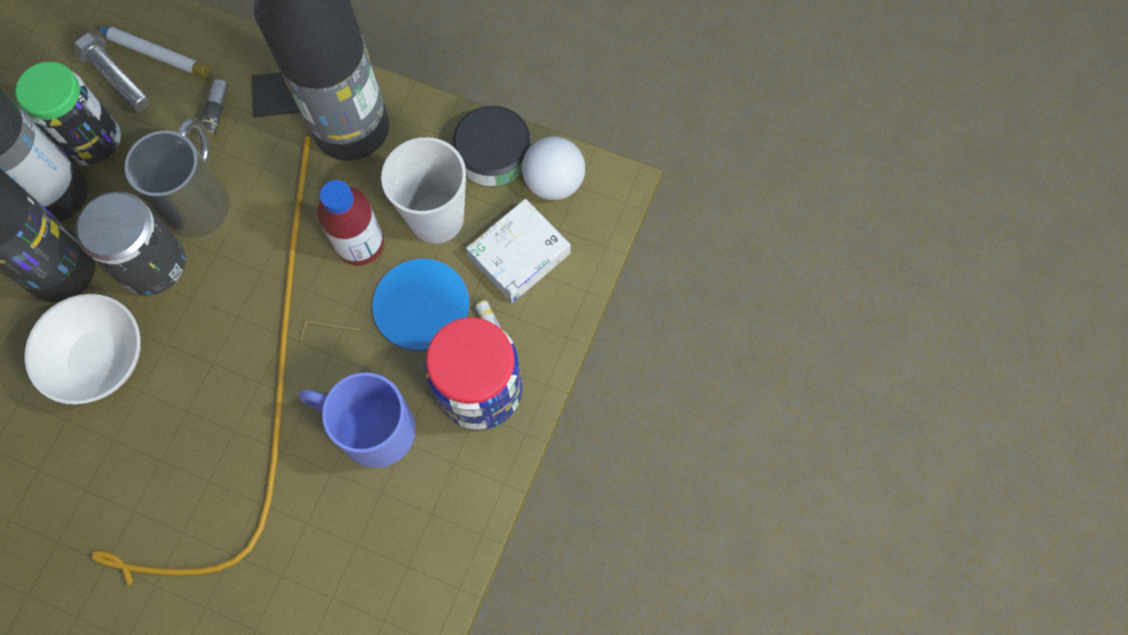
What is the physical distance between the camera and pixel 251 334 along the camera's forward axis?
114.9 centimetres

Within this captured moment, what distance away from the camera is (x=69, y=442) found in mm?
1115

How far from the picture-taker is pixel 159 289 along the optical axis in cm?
115.2

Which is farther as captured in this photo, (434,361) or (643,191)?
(643,191)

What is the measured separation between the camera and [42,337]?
3.679ft

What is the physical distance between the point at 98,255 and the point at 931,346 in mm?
1305

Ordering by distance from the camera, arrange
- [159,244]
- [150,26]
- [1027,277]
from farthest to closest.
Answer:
[1027,277]
[150,26]
[159,244]

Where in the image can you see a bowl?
[82,349]

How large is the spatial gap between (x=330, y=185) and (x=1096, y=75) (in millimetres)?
1527

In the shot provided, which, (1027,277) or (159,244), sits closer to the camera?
(159,244)

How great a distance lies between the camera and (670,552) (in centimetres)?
170.9

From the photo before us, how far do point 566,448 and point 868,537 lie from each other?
49.7 cm

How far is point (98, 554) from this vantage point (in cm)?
107.2

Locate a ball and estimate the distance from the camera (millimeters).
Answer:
(553,168), 1136 millimeters

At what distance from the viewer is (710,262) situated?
6.112 ft

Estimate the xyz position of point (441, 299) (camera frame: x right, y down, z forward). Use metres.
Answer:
(-0.130, -0.019, 1.155)

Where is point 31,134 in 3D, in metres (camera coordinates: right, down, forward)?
(-0.528, -0.181, 1.079)

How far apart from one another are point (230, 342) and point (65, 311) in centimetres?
16.9

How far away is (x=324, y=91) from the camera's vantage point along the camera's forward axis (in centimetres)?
107.1
